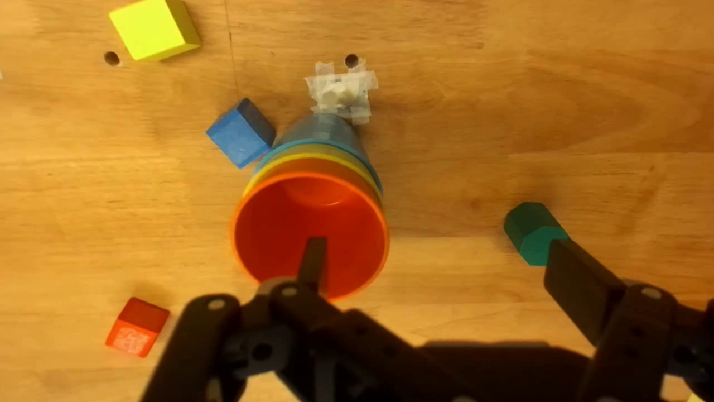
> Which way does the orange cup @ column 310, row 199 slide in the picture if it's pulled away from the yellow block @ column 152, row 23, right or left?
right
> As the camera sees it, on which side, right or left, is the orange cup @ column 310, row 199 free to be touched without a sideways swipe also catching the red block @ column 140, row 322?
right
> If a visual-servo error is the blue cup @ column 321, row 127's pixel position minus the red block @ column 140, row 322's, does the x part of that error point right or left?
right
